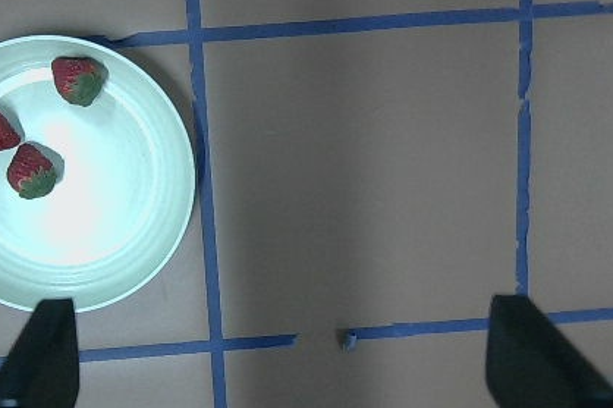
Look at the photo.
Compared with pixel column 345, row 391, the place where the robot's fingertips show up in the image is higher.
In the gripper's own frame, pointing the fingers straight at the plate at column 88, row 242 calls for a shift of 4.9in left and 3.8in down.
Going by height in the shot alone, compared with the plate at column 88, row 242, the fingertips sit lower.
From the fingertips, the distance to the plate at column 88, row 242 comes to 14.3in.
